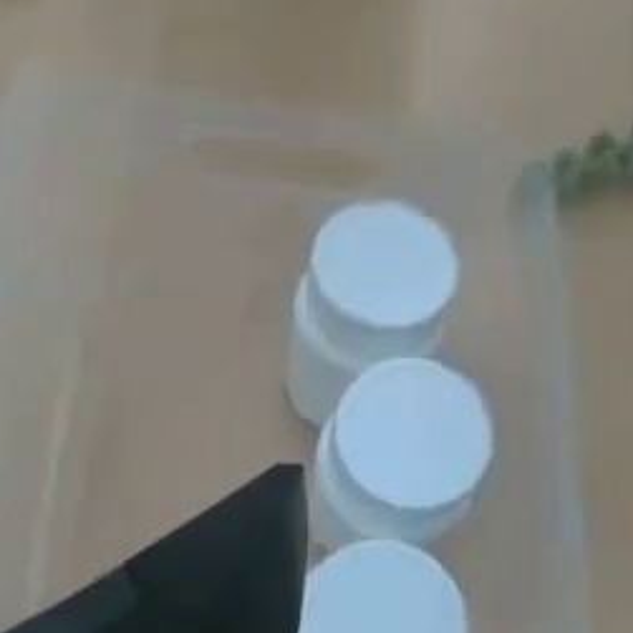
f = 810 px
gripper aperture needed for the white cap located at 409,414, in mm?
34 millimetres
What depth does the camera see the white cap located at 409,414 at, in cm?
17.8 centimetres
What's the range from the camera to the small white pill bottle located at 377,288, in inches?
7.4 inches
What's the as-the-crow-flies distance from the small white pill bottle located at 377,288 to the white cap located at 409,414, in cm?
3.2 centimetres
